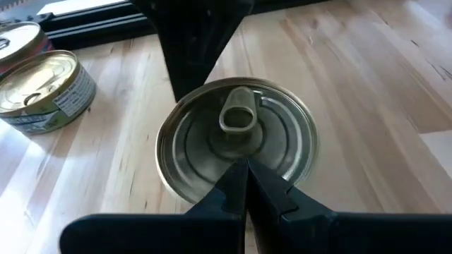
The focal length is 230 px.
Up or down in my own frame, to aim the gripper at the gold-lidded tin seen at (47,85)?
up

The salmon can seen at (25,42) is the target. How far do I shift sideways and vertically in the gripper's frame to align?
left: 21.3 cm / up: 5.9 cm

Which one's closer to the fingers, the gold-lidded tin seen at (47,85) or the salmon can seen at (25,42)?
gold-lidded tin

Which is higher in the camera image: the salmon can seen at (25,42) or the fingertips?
the salmon can seen at (25,42)

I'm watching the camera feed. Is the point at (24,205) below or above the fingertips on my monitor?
below

